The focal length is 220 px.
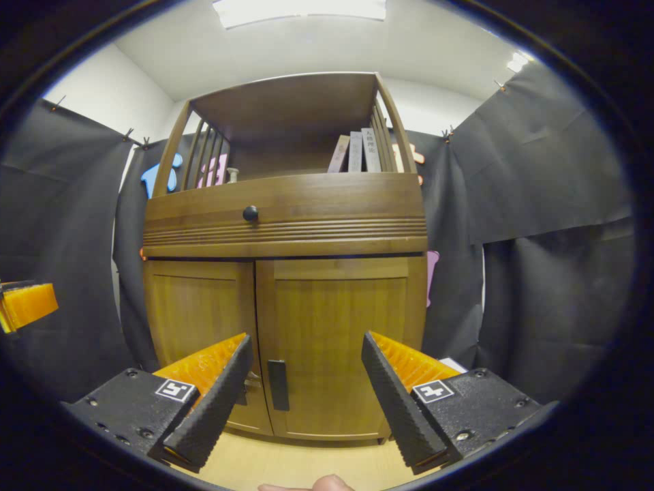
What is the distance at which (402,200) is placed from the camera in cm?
31.9

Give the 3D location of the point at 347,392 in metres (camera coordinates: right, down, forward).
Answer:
(0.043, 0.285, 0.294)

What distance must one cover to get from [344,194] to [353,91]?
1.611ft

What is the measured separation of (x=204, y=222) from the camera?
32.8 cm

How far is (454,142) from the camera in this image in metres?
0.992

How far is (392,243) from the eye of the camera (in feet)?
1.008

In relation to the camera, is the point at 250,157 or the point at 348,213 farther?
the point at 250,157

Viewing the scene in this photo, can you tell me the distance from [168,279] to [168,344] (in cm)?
16.1

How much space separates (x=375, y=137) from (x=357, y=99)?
161 mm

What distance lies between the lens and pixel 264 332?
313 mm

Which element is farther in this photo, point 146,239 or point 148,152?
point 148,152

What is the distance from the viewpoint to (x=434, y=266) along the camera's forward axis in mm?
898

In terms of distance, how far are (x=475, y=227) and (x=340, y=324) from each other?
0.895 metres

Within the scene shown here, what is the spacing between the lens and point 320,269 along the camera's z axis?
31.5cm

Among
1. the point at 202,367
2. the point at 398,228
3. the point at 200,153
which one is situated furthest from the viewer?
the point at 200,153

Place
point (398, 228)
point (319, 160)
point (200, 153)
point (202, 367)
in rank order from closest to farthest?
point (202, 367) → point (398, 228) → point (200, 153) → point (319, 160)

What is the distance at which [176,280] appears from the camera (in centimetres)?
32.7

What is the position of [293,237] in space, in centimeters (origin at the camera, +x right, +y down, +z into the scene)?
(-4.9, -1.3, 31.5)

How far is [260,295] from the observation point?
0.317m

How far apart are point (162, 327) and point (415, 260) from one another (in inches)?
19.38

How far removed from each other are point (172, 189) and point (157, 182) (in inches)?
18.01

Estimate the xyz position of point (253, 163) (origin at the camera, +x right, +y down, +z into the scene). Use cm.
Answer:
(-26.2, -34.2, 71.0)

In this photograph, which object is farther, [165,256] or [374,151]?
[374,151]
